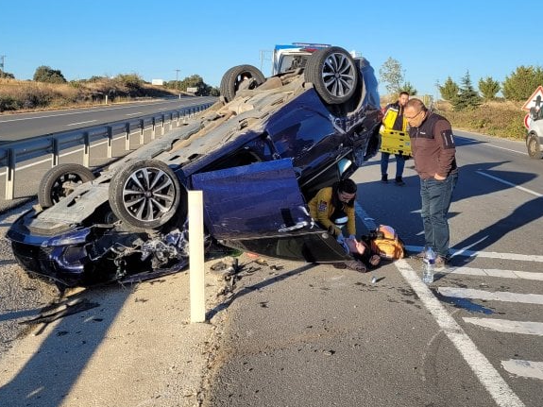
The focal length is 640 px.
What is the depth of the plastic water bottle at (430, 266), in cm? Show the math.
Endpoints: (429, 247), (428, 284)
Physical size ~ 35.3 cm
Size in the image = sqrt((429 - 428)**2 + (284 - 247)**2) = 37 px
Distance = focal length * physical size / size in the image = 640 * 35.3 / 37 = 610.6 cm
